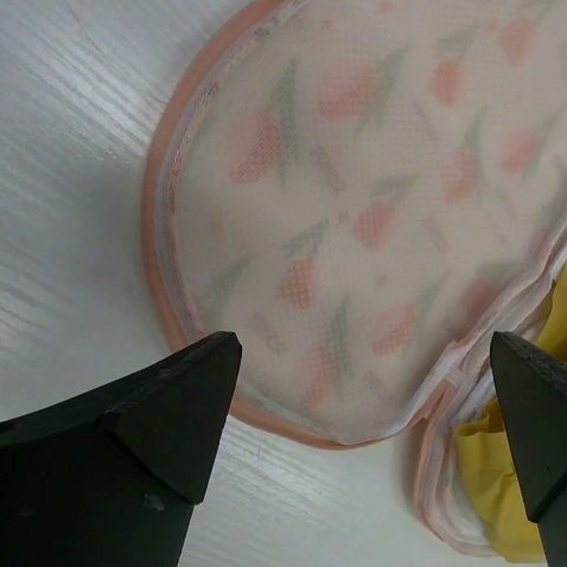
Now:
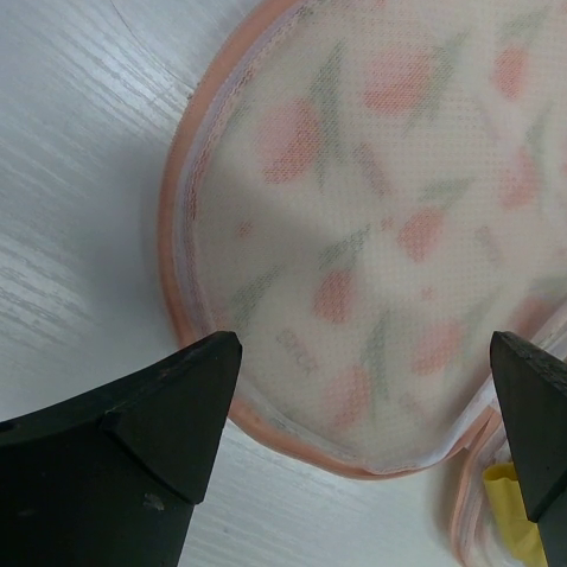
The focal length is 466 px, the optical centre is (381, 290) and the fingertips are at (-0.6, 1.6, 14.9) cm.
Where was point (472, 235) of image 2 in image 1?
[420, 226]
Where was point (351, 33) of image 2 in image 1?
[304, 50]
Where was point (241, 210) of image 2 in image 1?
[212, 207]
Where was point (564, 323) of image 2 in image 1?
[507, 302]
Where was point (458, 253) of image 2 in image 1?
[409, 242]
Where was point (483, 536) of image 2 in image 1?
[443, 497]
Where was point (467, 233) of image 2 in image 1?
[416, 224]
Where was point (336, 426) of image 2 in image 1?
[306, 402]
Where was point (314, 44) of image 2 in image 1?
[272, 60]
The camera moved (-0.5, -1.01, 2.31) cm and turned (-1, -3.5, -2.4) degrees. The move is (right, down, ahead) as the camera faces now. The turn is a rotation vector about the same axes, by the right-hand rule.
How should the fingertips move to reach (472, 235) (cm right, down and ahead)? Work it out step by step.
In image 1: (420, 226)
Lens distortion: small
Corrected for the turn = (420, 226) rotated by (1, 3.5, 2.4) degrees = (452, 220)
Parallax in x = 452 - 472 = -20 px
Pixels from centre = 452 - 381 = 71 px
Depth = (focal length * move right - pixels from centre * move ahead) / parallax = (466 * (-0.5) - 71 * 2.31) / (-20) = (-233 - 164.01) / (-20) = -397.01 / (-20) = 19.9 cm
Right of the camera = (x - centre x) * depth / focal length = (472 - 381) * 19.9 / 466 = 3.9 cm
Down from the camera = (y - centre y) * depth / focal length = (235 - 290) * 19.9 / 466 = -2.3 cm
From the fingertips = (right, down, depth) - fingertips = (3.9, -2.3, 19.9) - (-0.6, 1.6, 14.9) = (4.5, -3.9, 5.0) cm
Would closing now pinch that exact spot? no
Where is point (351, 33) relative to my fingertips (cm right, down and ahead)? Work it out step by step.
In image 1: (304, 50)
Lens distortion: small
Corrected for the turn = (304, 50) rotated by (1, 3.5, 2.4) degrees = (343, 39)
Parallax in x = 343 - 351 = -8 px, too small to triangulate
Depth: about 15.5 cm
Right of the camera = (x - centre x) * depth / focal length = (351 - 381) * 15.5 / 466 = -1.0 cm
Down from the camera = (y - centre y) * depth / focal length = (33 - 290) * 15.5 / 466 = -8.5 cm
From the fingertips = (right, down, depth) - fingertips = (-1.0, -8.5, 15.5) - (-0.6, 1.6, 14.9) = (-0.4, -10.1, 0.6) cm
Would closing now pinch that exact spot? no
